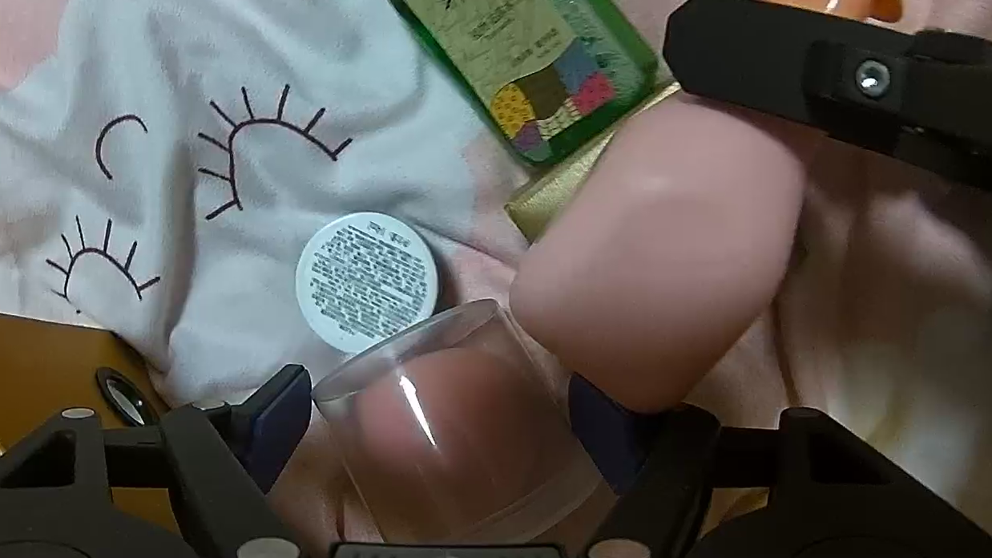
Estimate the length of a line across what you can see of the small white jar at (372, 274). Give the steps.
True size ≈ 3.9 cm
Endpoints: (301, 310), (428, 246)
Size in the image = √((428 − 301)² + (310 − 246)²) = 142 px
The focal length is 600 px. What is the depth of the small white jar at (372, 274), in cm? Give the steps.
Depth = focal length × true size / size in the image = 600 × 3.9 / 142 = 16.5 cm
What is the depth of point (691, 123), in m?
0.088
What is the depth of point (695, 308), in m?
0.085
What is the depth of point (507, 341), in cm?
14.8
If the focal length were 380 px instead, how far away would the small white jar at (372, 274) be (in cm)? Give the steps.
Depth = focal length × true size / size in the image = 380 × 3.9 / 142 = 10.4 cm
